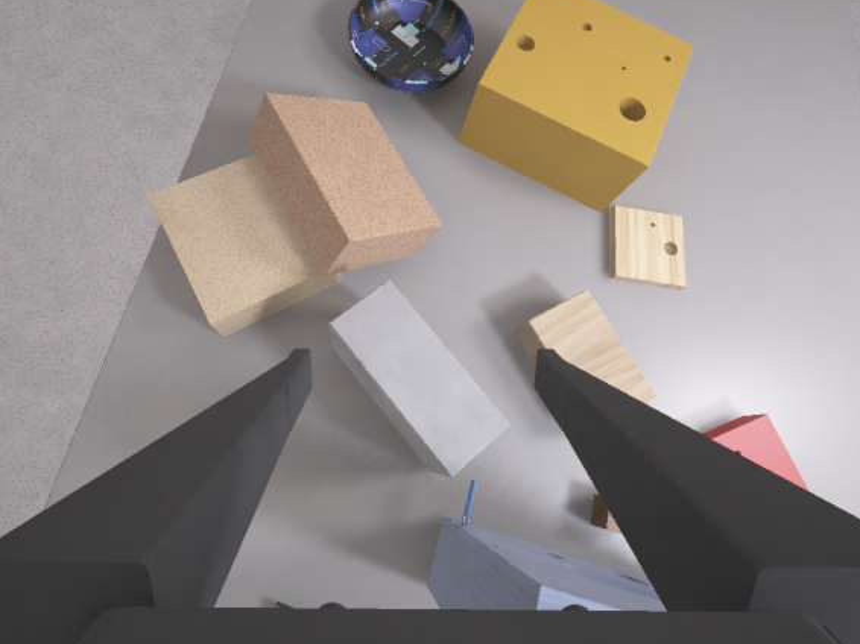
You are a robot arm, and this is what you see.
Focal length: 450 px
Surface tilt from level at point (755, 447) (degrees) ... 0 deg
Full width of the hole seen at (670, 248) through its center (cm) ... 1.4 cm
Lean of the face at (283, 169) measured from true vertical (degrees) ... 30 deg
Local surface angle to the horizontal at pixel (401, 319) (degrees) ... 0 deg
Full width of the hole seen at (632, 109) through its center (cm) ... 2.4 cm
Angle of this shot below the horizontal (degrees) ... 71 deg
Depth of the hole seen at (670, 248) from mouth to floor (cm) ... 0.7 cm
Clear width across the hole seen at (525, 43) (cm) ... 1.7 cm
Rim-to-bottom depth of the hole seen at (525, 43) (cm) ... 0.9 cm
